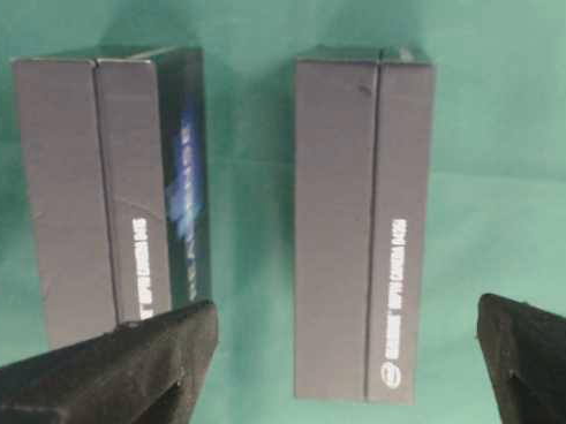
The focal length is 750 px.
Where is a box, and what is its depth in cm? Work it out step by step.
Pixel: (364, 100)
Endpoints: (295, 224), (423, 226)
Size in pixels = √((423 − 295)² + (226 − 224)²) = 128 px
Actual size ≈ 5.1 cm
Distance = focal length × actual size ÷ size in pixels = 750 × 5.1 ÷ 128 = 29.9 cm
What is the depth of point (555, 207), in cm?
38.3
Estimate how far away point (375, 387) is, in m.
0.321
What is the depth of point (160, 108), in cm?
28.8
